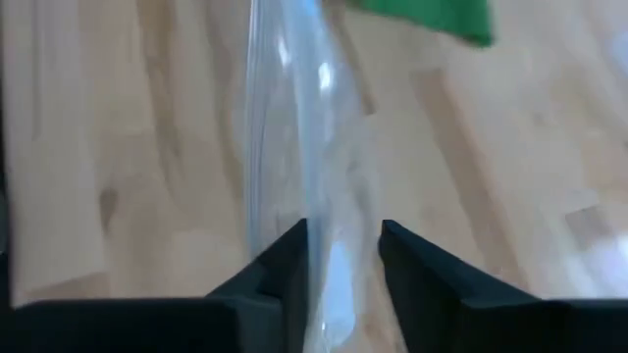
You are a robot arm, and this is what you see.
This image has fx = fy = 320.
Point (210,208) appears at a camera distance of 0.227 m.
Judging by eye, point (205,75) is 0.256 m from the camera.
Relative to the camera, point (143,231) sits at a depth of 0.216 m.
Point (215,144) and point (382,140) sit about 0.133 m from each other.
Point (562,220) lies at roughly 0.268 m from the camera.
Going straight from point (210,208) to point (205,75) covers 0.109 m.
The distance between the lens and point (408,152) is 0.264 m.
Measured in 3D, the distance from point (143,231) to point (562,220) is 0.332 m.
